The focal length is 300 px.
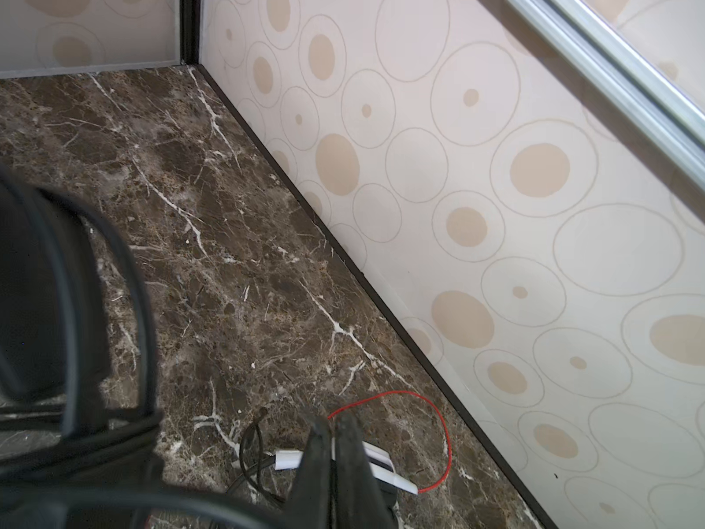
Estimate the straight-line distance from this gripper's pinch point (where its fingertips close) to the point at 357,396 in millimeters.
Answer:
400

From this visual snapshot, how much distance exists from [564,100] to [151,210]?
547mm

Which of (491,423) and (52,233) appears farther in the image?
(491,423)

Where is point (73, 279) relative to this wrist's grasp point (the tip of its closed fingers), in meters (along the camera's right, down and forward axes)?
(-0.078, -0.045, -0.009)

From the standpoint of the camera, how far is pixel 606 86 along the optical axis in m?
0.27

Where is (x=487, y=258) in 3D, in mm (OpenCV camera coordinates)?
(192, -9, 438)

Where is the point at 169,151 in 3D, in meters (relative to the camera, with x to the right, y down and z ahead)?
(-0.323, -0.185, 0.499)

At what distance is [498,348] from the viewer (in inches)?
19.23

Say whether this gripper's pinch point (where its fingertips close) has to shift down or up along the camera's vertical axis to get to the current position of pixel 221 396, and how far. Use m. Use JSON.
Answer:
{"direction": "down", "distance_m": 0.113}

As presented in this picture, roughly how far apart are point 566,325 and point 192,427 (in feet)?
1.61

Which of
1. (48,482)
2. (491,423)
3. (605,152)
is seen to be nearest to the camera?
(48,482)

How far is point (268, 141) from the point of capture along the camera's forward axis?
0.62 metres

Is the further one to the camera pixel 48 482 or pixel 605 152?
pixel 605 152

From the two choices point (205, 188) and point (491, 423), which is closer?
point (205, 188)

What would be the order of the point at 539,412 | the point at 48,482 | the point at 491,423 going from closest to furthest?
1. the point at 48,482
2. the point at 539,412
3. the point at 491,423

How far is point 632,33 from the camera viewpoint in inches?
10.43

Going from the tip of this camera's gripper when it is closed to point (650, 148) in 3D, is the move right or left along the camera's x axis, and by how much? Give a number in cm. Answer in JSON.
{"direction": "right", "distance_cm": 28.0}

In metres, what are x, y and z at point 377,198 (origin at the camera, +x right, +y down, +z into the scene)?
(0.041, -0.107, 0.516)

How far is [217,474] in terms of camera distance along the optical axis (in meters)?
0.34

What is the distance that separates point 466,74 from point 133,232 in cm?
48.7

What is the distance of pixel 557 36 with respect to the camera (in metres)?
0.27

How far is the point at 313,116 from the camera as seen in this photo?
52.5 centimetres

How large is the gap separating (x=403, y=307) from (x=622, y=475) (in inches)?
14.59

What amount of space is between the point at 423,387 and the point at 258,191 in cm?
44.9

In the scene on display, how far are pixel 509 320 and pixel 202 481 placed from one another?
45.2cm

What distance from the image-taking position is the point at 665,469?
40.3 cm

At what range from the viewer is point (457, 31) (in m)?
0.34
